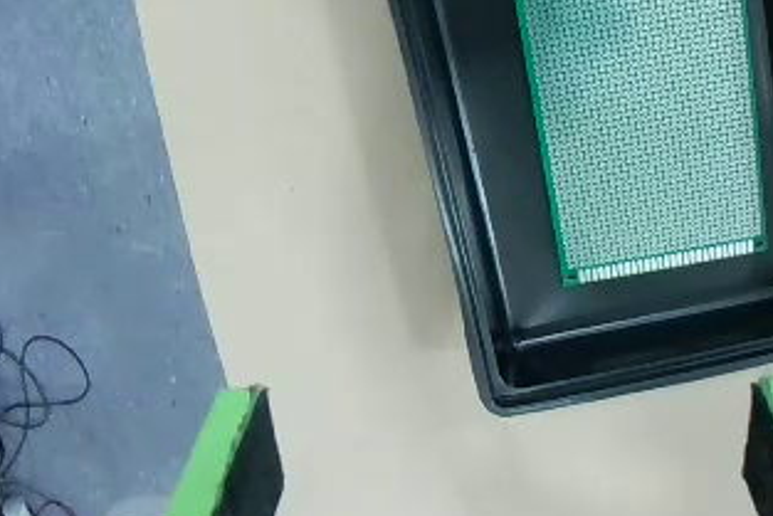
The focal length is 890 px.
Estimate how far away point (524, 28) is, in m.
0.303
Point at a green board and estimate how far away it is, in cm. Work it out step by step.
Pixel: (635, 40)
Endpoints: (539, 130), (753, 95)
Size in pixels = √((753 - 539)² + (130 - 95)²) = 217 px
Actual size ≈ 7.8 cm
Depth = focal length × actual size / size in pixels = 890 × 7.8 / 217 = 32.0 cm
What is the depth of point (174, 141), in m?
0.315
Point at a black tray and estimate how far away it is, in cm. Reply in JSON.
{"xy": [547, 339], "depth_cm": 33.7}
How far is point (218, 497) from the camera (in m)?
0.121
